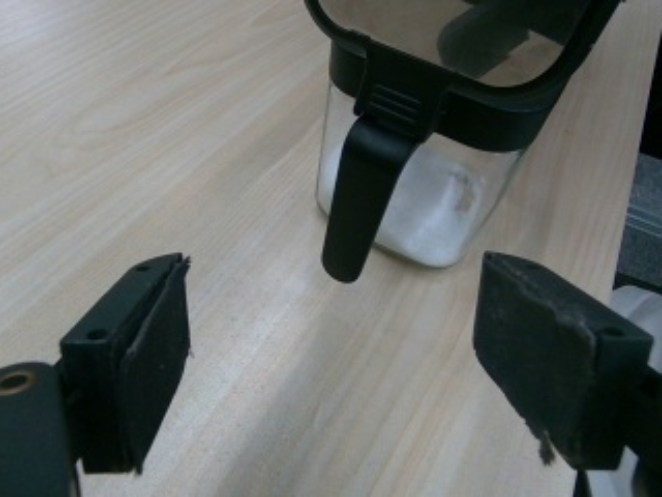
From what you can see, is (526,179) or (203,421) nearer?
(203,421)

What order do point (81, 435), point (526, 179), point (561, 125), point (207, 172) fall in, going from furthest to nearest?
1. point (561, 125)
2. point (526, 179)
3. point (207, 172)
4. point (81, 435)

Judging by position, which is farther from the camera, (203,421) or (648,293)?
(648,293)

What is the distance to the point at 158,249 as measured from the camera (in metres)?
0.186

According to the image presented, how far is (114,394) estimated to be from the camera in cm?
6.4

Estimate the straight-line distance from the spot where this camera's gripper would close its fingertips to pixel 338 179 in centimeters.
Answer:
3.9

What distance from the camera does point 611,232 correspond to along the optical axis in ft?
0.739

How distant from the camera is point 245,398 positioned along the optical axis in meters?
0.152

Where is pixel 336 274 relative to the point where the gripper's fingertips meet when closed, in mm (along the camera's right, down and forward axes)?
(0, 2, 50)

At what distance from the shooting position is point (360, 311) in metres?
0.180

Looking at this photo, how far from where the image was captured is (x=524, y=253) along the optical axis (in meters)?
0.210

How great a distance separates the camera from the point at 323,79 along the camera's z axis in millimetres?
281

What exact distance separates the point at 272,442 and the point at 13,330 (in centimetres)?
10.3

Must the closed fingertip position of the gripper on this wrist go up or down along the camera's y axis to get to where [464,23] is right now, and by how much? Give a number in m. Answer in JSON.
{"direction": "up", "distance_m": 0.060}

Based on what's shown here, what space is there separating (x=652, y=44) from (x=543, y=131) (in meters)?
0.182

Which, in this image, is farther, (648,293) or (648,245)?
(648,245)

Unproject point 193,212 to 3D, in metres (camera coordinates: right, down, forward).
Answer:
(-0.063, -0.017, 0.201)

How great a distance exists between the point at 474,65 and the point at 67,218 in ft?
0.569

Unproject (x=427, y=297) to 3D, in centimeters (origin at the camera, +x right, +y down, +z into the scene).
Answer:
(3.9, 2.0, 18.8)

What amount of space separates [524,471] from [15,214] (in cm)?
22.4

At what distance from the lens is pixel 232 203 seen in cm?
20.7

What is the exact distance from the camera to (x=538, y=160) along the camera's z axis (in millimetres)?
254

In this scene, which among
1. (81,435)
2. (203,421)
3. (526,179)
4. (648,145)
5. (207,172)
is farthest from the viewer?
(648,145)

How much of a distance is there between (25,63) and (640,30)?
459mm

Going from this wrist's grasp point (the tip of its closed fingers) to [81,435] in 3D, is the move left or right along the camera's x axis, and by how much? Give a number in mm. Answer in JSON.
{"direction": "left", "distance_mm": 39}

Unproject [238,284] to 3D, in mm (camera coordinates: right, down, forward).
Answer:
(-38, 15, 181)

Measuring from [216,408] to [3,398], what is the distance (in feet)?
0.318
